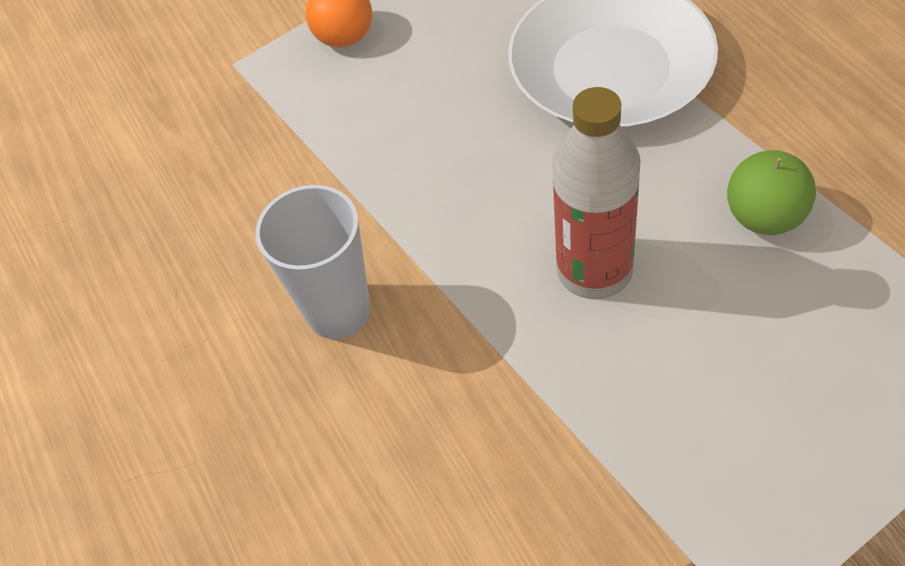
I want to know how far the plate seen at (614, 54) is from the camera. Measure in centimetres.
Answer: 91.5
Which has the larger depth value, the cup seen at (313, 239) or point (373, 30)?
Answer: point (373, 30)
Compute the norm of the vector from the cup seen at (313, 239) to point (199, 206). Measure in centimetres.
Answer: 15.6
Compare the depth of point (698, 46) and point (619, 177). Which is farther?
Answer: point (698, 46)
